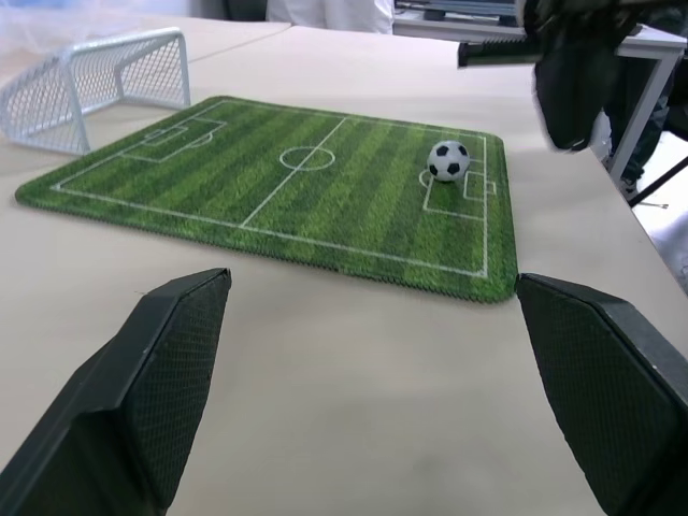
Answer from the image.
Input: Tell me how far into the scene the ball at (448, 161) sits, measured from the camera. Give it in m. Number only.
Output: 0.23
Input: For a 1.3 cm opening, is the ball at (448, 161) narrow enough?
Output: nope
